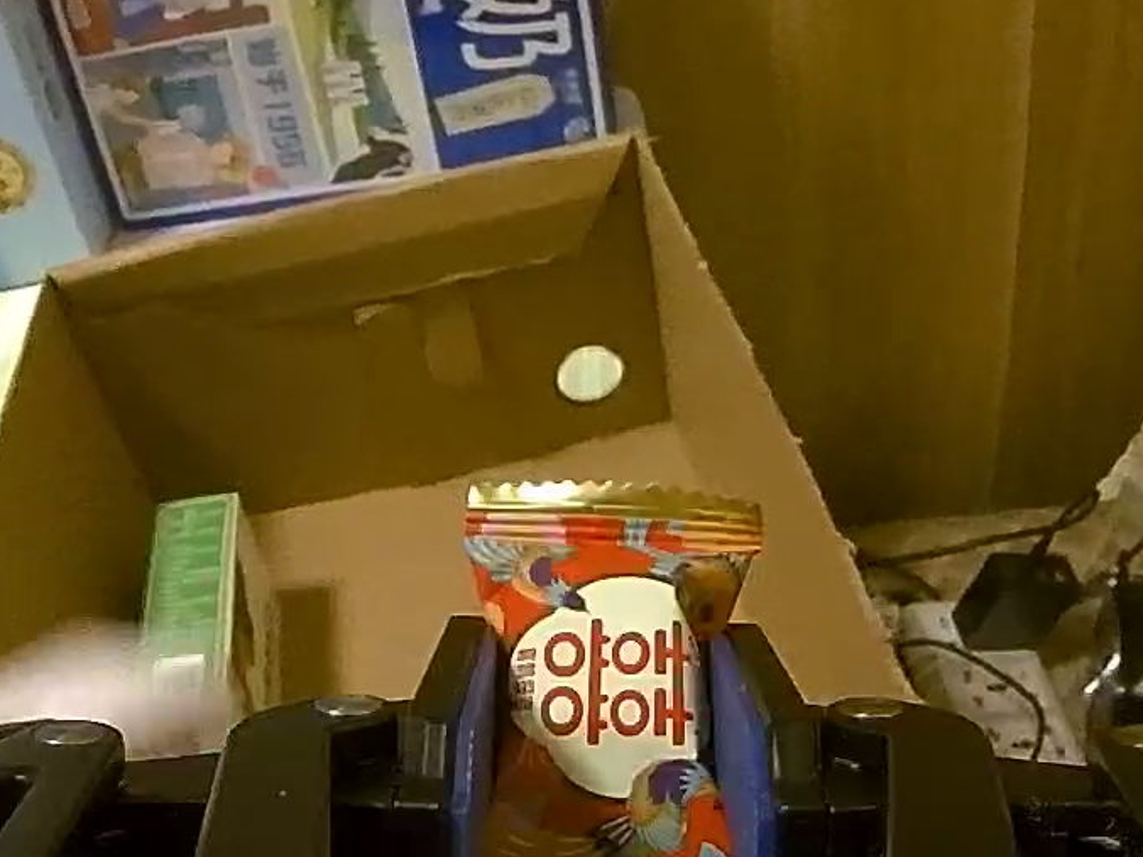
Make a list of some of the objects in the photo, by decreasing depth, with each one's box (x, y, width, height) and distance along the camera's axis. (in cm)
1. black power adapter: [954, 549, 132, 105]; 72.1 cm
2. green small box: [144, 494, 135, 219]; 37.5 cm

